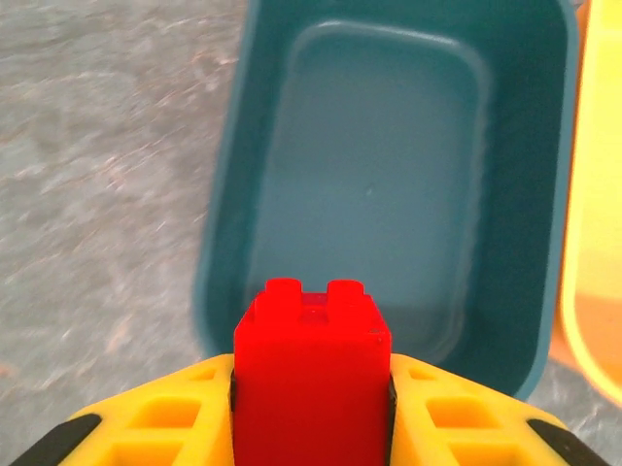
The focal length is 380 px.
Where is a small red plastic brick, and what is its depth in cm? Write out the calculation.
Position in the image: (314, 349)
Endpoints: (236, 372), (389, 373)
Size in the image = sqrt((389 - 236)**2 + (373 - 372)**2) = 153 px
Physical size ~ 3.0 cm
Distance = focal length * physical size / size in the image = 380 * 3.0 / 153 = 7.5 cm
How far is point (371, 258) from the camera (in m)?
0.24
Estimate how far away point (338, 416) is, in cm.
7.6
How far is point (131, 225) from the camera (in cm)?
24.0
